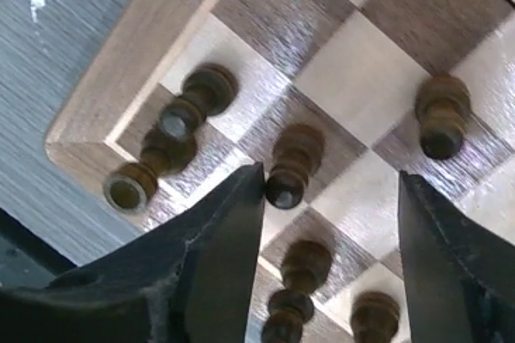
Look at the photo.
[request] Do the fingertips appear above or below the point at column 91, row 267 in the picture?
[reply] In the picture, the fingertips are above the point at column 91, row 267.
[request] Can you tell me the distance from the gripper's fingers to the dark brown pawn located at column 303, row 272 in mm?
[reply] 42 millimetres in a straight line.
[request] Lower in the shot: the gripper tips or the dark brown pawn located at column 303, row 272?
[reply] In the shot, the dark brown pawn located at column 303, row 272 appears lower than the gripper tips.
